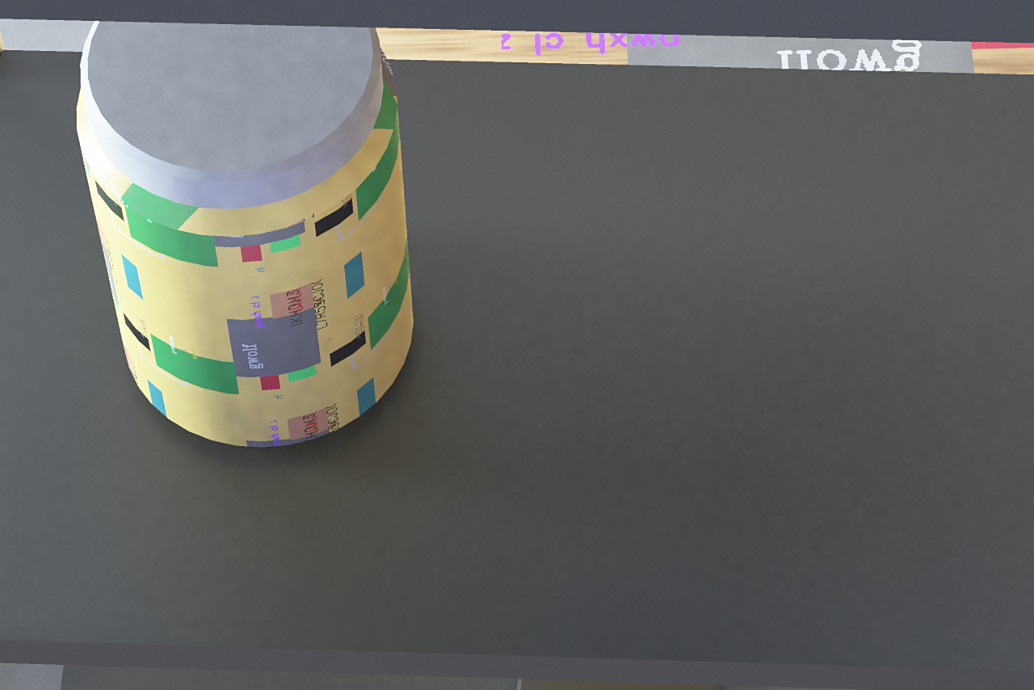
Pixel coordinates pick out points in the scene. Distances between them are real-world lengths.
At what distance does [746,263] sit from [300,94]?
0.177m

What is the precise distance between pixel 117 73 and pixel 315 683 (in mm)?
402

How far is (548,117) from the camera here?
3.001ft

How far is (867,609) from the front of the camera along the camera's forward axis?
820 mm

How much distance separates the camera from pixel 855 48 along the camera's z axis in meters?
1.296

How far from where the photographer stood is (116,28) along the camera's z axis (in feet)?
2.536

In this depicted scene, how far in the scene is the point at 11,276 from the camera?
34.83 inches

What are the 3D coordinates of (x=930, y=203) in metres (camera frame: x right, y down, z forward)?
(0.121, -0.042, 0.895)

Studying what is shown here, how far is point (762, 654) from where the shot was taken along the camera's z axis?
813mm

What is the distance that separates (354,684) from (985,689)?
35.2cm

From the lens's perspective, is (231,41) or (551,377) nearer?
(231,41)

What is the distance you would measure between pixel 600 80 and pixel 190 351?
178mm

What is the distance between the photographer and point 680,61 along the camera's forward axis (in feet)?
4.245

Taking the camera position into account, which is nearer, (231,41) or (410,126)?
(231,41)

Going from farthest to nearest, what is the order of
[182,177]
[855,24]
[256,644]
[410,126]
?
1. [410,126]
2. [256,644]
3. [182,177]
4. [855,24]

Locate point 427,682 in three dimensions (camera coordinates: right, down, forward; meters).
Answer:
(-0.033, 0.124, 1.117)

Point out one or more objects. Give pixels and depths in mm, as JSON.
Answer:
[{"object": "jar", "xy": [250, 220], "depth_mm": 761}]

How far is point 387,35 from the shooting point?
130.4cm
